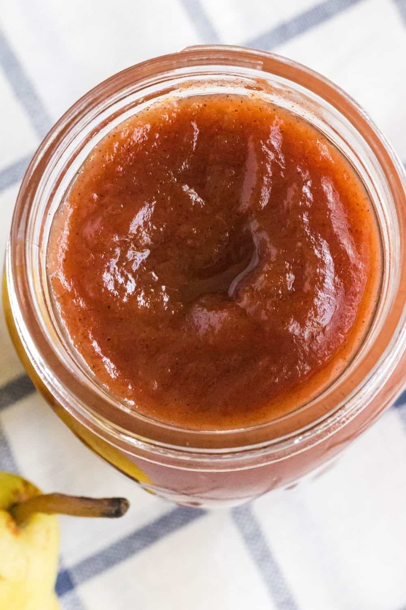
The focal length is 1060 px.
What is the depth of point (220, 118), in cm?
24.4
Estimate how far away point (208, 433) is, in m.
0.232
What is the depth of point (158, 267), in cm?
23.9
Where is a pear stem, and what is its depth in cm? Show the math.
Position in the image: (69, 507)
Opposite edges: (11, 507), (129, 506)
Span in pixels = √((129 - 11)² + (507 - 506)²) = 118 px
True span ≈ 3.0 cm
Depth = focal length × true span / span in pixels = 1060 × 3.0 / 118 = 26.9 cm
